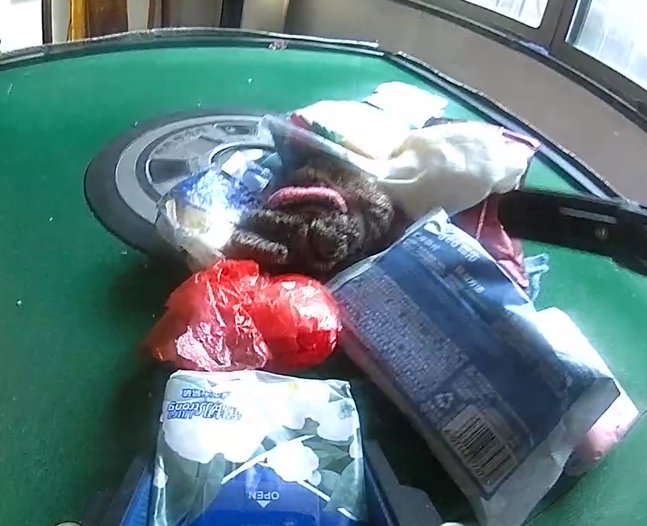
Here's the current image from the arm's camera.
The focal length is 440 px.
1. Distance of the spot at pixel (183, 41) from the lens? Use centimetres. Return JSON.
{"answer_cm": 57.0}
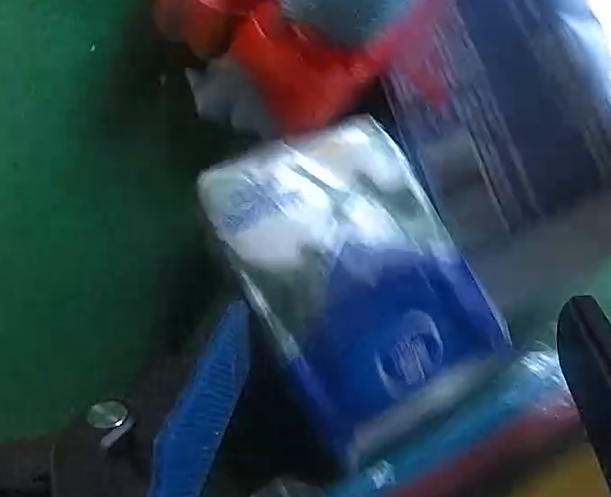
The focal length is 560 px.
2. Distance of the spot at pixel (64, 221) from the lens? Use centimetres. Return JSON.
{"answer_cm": 17.4}
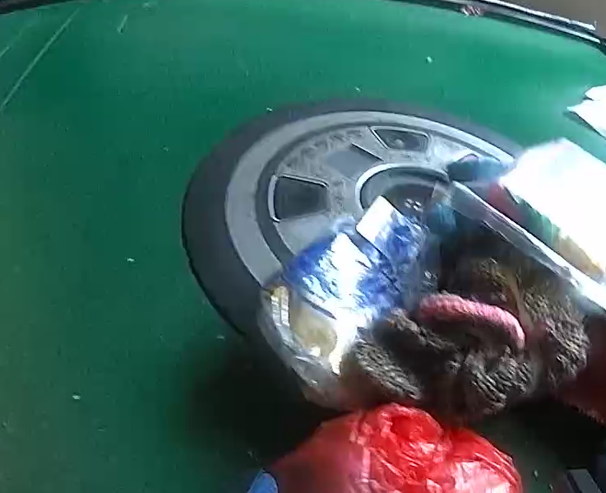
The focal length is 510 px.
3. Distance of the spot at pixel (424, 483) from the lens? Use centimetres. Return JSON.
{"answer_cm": 11.6}
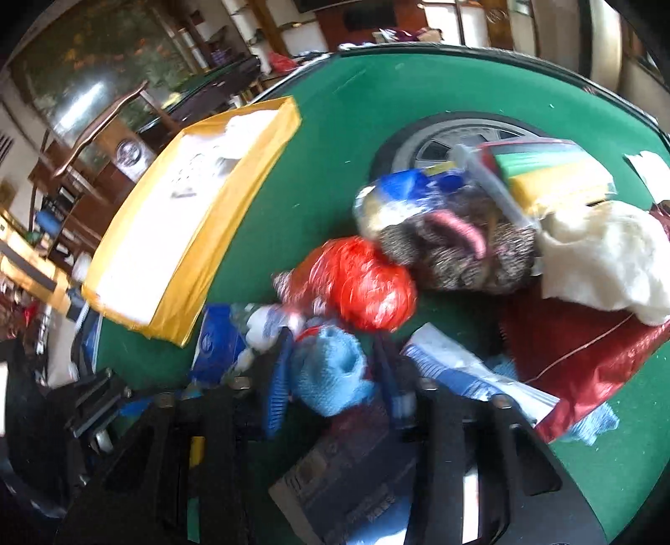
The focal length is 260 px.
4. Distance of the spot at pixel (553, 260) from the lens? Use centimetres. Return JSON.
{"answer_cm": 8.0}
